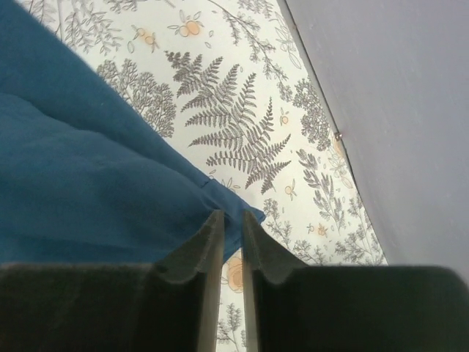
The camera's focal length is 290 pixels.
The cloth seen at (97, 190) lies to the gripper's left.
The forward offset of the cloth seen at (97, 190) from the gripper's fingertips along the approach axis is 0.8 in.
